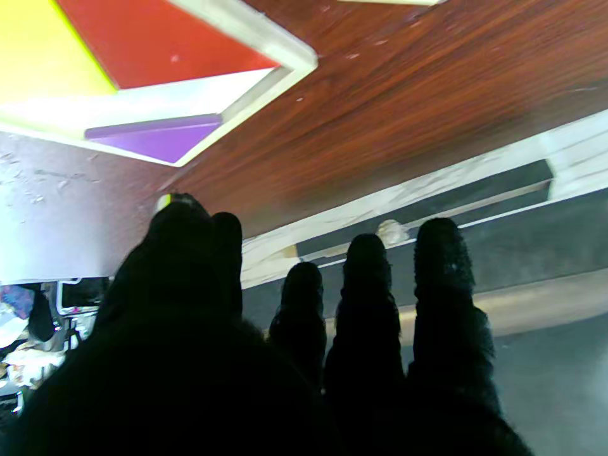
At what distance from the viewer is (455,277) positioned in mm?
112

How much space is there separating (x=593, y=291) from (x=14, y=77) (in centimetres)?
52.4

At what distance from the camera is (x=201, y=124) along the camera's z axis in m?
0.249

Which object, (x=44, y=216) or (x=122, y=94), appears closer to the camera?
(x=122, y=94)

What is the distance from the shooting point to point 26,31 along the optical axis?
0.439 feet

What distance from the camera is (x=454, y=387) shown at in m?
0.095

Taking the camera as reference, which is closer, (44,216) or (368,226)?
(44,216)

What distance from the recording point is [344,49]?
0.212 metres

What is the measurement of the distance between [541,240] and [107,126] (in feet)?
1.500

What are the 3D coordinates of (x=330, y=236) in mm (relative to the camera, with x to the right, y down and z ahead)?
(42, 13, 556)

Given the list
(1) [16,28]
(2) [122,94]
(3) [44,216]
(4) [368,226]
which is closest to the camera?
(1) [16,28]

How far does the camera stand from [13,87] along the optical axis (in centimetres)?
16.0

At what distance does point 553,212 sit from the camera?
0.412 metres

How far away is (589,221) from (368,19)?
0.350m

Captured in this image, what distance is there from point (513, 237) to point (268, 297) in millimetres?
393

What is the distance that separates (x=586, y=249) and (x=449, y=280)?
1.247 ft

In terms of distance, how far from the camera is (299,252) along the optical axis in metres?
0.589

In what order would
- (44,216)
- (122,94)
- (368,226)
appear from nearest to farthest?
(122,94), (44,216), (368,226)

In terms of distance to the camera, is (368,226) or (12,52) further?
(368,226)

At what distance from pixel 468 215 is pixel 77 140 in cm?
43.9

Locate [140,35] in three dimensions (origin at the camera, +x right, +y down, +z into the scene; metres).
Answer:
(-0.075, -0.089, 0.152)

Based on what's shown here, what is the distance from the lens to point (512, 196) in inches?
17.00

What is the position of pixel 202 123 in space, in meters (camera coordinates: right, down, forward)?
(-0.075, -0.077, 0.249)
